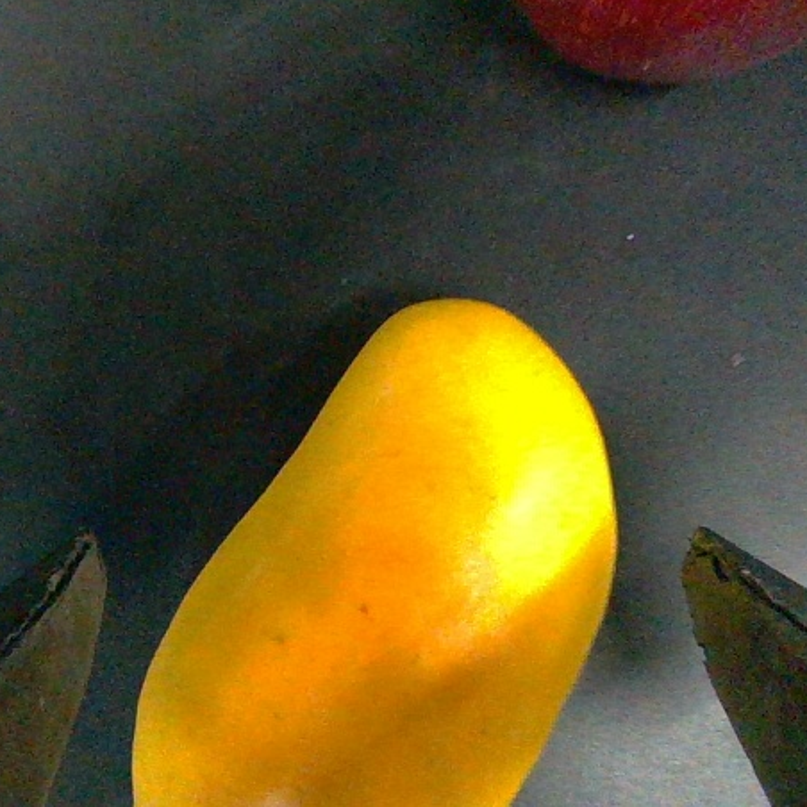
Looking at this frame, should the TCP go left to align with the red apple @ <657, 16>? no
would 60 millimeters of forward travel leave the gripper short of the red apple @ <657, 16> no
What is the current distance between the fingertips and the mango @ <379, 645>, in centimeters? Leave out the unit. 1.3
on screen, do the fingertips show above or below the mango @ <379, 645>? above
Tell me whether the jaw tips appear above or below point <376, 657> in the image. above
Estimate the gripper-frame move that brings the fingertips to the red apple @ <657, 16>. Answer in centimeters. 4.2 right / 6.5 up / 4.2 forward
